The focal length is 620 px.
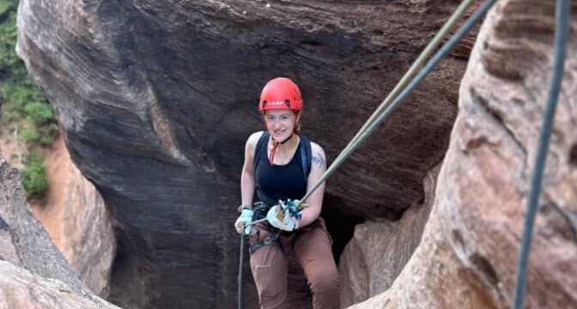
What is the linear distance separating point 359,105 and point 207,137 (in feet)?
5.60

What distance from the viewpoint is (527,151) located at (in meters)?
1.89

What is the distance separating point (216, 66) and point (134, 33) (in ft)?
2.64

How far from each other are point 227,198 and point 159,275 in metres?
1.33

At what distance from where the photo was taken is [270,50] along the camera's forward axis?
16.3 ft

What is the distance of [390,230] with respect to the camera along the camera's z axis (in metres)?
5.49

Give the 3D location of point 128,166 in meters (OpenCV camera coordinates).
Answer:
(-1.63, 0.13, 6.26)

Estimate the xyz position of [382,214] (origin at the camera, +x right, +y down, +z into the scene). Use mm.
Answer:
(838, 532, 5554)

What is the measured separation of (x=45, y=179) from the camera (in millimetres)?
12121

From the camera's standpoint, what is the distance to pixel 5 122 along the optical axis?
12470 mm

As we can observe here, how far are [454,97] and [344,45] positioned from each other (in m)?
0.88

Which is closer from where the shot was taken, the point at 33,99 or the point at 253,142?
the point at 253,142

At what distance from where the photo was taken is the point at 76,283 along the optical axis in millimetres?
4676

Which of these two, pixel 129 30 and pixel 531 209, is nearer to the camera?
pixel 531 209

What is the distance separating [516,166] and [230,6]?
3302 mm

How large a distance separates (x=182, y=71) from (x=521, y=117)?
404 centimetres

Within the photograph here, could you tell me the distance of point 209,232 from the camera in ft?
21.2

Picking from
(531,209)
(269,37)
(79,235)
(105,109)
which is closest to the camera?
(531,209)

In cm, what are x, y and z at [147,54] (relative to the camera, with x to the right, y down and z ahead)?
(-127, -90, 553)

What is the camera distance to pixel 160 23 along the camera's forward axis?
17.2 ft

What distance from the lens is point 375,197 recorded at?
545 cm

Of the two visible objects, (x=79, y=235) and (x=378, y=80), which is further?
(x=79, y=235)

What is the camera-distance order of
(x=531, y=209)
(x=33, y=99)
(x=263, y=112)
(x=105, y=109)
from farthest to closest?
(x=33, y=99) → (x=105, y=109) → (x=263, y=112) → (x=531, y=209)
